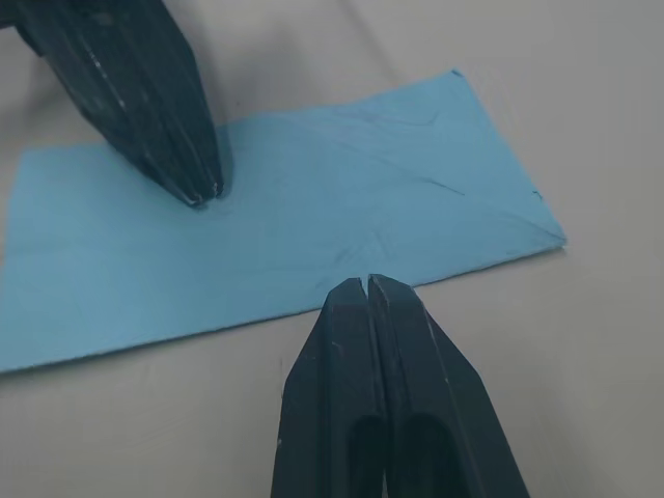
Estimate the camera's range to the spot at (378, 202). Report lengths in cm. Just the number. 11.7
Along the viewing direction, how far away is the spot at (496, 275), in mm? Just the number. 105
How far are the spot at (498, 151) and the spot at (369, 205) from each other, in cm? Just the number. 4.6
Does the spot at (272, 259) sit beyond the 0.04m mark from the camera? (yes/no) yes
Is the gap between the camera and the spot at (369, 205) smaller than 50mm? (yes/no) no
